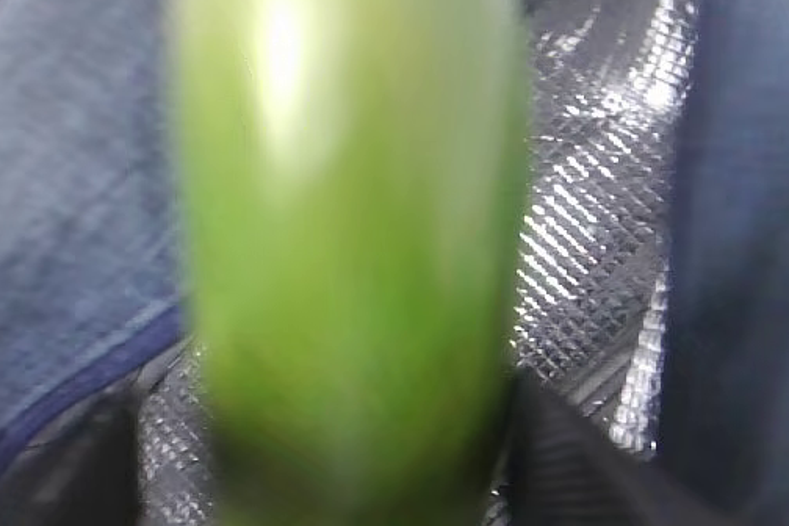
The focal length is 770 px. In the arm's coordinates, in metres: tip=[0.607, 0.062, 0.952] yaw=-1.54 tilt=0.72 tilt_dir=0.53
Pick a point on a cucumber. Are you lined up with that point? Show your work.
Cucumber: at (349, 290)
Where the gripper would land, going straight down: (321, 438)
Gap right in the picture ≈ 0.019 m
Gap up in the picture ≈ 0.016 m
Picture right, in the arm's axes = (cos(yaw), sin(yaw)) = (cos(-1.54), sin(-1.54)) = (0.031, -1.000)
Picture up, in the arm's axes = (-sin(yaw), cos(yaw)) = (1.000, 0.031)
Move = gap right · picture right + gap up · picture up = 0.019 · (0.031, -1.000) + 0.016 · (1.000, 0.031) = (0.017, -0.019) m
Target = tip + move = (0.607, 0.062) + (0.017, -0.019) = (0.624, 0.043) m
Length of the move = √(0.017² + (-0.019)²) = 0.025 m
Lined up (within 0.02 m)? 0.025 ≥ 0.02, so no
